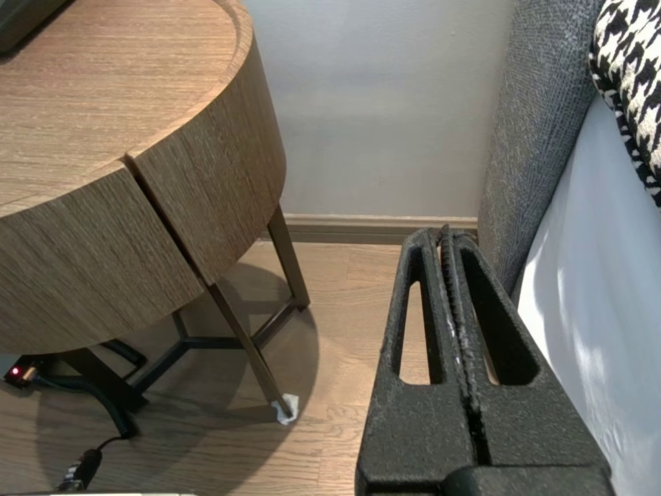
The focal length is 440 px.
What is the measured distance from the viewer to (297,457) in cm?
77.2

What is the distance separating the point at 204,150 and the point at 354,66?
15.42 inches

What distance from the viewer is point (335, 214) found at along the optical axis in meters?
0.98

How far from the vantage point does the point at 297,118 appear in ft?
2.52

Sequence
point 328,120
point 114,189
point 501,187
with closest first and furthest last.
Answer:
point 114,189 → point 501,187 → point 328,120

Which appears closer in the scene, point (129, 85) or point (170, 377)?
point (129, 85)

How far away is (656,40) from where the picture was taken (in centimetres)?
16.9

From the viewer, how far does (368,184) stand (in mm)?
868

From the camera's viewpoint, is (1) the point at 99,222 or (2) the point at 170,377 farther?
(2) the point at 170,377

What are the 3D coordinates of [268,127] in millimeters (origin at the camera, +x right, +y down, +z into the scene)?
(-56, -112, 421)

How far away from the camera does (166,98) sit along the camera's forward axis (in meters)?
0.34

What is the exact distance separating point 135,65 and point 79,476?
1.888 ft

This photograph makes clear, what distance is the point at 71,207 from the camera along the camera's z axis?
0.30 m

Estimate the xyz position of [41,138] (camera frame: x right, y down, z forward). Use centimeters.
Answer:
(-20.3, -7.8, 33.3)

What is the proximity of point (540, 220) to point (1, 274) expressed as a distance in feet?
1.53

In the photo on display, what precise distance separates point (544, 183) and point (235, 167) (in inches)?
11.19

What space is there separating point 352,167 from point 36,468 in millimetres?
728

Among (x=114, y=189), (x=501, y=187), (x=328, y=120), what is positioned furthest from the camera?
(x=328, y=120)

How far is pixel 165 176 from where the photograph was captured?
0.34 meters

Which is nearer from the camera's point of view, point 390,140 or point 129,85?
point 129,85

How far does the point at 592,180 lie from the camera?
297mm

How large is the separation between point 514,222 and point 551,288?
11.7 centimetres

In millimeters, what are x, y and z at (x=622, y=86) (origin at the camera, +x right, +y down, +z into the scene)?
(131, -73, 188)
